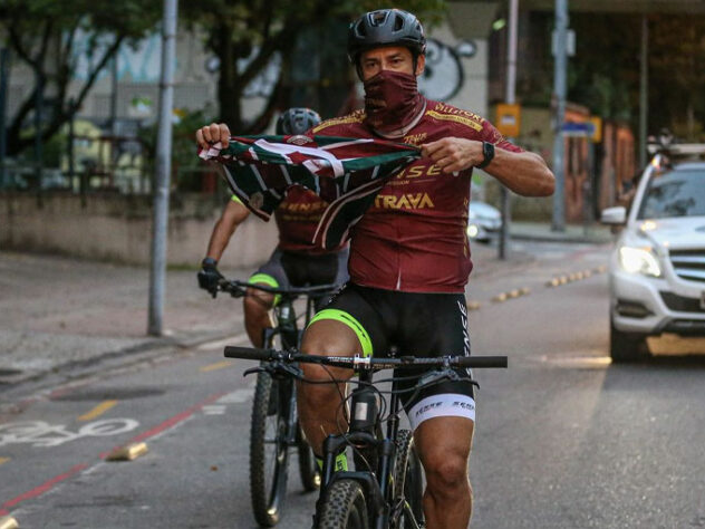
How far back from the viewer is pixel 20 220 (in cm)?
2704

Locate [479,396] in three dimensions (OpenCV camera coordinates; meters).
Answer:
(0.89, 0.93, 11.05)

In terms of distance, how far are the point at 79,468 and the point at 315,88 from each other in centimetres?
3385

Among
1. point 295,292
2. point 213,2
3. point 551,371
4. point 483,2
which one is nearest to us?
point 295,292

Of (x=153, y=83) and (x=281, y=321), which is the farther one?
(x=153, y=83)

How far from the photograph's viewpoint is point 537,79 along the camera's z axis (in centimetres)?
5352

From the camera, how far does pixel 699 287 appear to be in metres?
12.5

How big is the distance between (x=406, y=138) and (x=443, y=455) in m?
1.04

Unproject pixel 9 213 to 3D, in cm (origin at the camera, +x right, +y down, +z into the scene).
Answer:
(-591, -87, 2720)

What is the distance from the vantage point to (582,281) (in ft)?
80.9

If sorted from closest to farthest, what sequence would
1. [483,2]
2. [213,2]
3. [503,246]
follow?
[213,2]
[503,246]
[483,2]

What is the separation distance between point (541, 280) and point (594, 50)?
3569 centimetres

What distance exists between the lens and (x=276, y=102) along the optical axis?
91.8 feet

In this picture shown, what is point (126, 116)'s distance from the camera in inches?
2336

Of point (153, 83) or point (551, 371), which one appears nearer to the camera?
point (551, 371)

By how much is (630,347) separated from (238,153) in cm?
856

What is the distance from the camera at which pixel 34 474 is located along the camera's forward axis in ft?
27.8

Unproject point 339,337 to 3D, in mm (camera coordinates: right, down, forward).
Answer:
(-40, 228, 4914)

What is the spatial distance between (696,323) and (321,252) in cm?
536

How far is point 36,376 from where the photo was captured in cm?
1245

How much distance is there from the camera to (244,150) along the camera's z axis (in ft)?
16.5

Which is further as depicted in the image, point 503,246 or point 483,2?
point 483,2

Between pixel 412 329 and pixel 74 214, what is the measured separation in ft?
71.4
